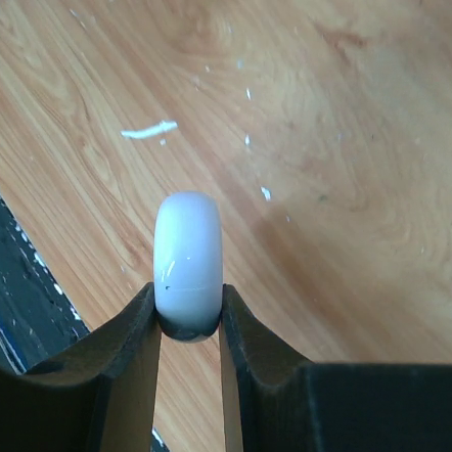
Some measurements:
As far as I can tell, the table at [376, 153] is 16 cm from the camera.
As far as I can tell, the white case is 11 cm from the camera.
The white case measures 2 cm across.
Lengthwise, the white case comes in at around 5 cm.
